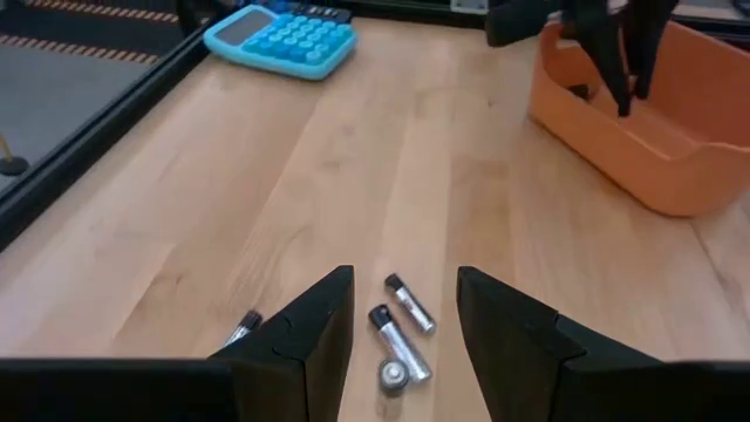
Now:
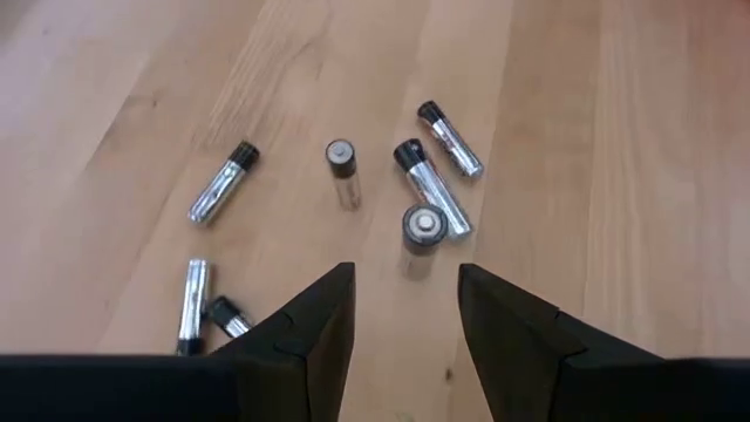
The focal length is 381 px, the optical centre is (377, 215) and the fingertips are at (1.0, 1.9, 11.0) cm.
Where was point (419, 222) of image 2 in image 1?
[389, 372]
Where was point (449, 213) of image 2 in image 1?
[412, 363]
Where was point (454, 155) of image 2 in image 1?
[413, 315]
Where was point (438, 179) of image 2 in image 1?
[403, 336]
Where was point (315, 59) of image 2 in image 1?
[306, 242]
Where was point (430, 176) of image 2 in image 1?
[396, 333]
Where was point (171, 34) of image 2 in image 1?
[194, 226]
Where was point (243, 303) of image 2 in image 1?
out of view
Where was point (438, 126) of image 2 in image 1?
[401, 292]
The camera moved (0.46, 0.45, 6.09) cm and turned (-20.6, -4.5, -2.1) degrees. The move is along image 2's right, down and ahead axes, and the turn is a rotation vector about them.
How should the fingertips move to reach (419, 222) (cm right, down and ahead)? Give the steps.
Match in image 1: (389, 372)
Lens distortion: small
Without the rotation = (389, 372) rotated by (20.6, 4.5, 2.1) degrees = (414, 228)
Disparity in y = 228 - 222 = 6 px, too small to triangulate
Depth by eye ≈ 11.7 cm
Right of the camera = (x - centre x) * depth / focal length = (419 - 377) * 11.7 / 381 = 1.3 cm
Down from the camera = (y - centre y) * depth / focal length = (222 - 215) * 11.7 / 381 = 0.2 cm
From the fingertips = (right, down, depth) - fingertips = (1.3, 0.2, 11.7) - (1.0, 1.9, 11.0) = (0.3, -1.7, 0.7) cm
Is that point where the fingertips would close? maybe
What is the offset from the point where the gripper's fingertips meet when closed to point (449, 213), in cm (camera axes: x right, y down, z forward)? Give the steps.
Match in image 1: (412, 363)
Lens distortion: small
Without the rotation = (412, 363) rotated by (20.6, 4.5, 2.1) degrees = (437, 221)
Disparity in x = 437 - 449 = -12 px
Pixels from centre = 437 - 377 = 60 px
Depth = (focal length * move right - pixels from centre * move ahead) / disparity = (381 * 0.46 - 60 * 6.09) / (-12) = (175.26 - 365.4) / (-12) = -190.14 / (-12) = 15.8 cm
Right of the camera = (x - centre x) * depth / focal length = (449 - 377) * 15.8 / 381 = 3.0 cm
Down from the camera = (y - centre y) * depth / focal length = (213 - 215) * 15.8 / 381 = -0.1 cm
From the fingertips = (right, down, depth) - fingertips = (3.0, -0.1, 15.8) - (1.0, 1.9, 11.0) = (2.0, -2.0, 4.8) cm
Is that point where the fingertips would close? no
